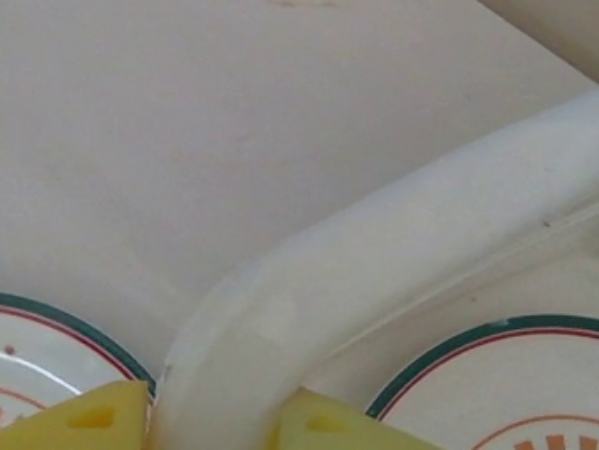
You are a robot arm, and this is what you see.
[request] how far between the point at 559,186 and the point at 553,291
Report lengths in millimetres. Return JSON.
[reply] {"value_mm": 193}
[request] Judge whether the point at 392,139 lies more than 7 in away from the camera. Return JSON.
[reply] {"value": true}
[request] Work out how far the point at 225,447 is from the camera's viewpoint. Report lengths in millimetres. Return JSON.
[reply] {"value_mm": 83}
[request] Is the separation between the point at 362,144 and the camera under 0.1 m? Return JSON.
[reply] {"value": false}
